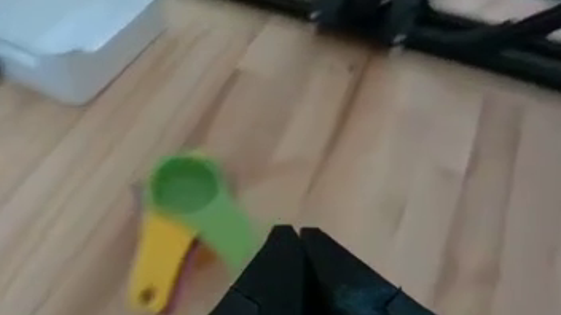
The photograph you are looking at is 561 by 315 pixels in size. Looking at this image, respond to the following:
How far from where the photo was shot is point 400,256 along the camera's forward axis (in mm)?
463

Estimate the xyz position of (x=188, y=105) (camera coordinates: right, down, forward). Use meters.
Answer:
(-0.102, -0.057, 0.567)

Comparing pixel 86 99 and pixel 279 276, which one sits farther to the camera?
pixel 86 99

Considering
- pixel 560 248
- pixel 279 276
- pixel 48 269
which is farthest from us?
pixel 560 248

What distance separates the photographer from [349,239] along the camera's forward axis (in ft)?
1.549

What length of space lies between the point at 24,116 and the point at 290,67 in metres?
0.303

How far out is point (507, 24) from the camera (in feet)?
1.930

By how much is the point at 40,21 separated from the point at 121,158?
191mm

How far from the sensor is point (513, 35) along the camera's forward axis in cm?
58.7

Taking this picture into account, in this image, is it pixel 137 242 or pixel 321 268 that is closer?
pixel 321 268

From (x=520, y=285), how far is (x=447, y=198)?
0.333 feet

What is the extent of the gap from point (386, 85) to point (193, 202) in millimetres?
293

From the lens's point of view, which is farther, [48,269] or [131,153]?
[131,153]

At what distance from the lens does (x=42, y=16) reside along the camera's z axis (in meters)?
0.567

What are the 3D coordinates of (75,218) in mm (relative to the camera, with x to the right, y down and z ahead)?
(-190, 57, 469)

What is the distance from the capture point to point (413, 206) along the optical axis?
0.499 meters

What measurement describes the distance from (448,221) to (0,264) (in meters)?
0.406

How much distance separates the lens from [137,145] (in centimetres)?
52.7

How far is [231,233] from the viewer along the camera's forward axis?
0.395m

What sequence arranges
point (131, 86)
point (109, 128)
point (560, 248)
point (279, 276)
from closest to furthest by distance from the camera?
point (279, 276)
point (560, 248)
point (109, 128)
point (131, 86)

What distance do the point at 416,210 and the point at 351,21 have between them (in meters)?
0.261

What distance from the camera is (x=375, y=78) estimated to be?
61.0cm

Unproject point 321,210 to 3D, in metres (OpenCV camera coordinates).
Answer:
(0.038, 0.051, 0.489)
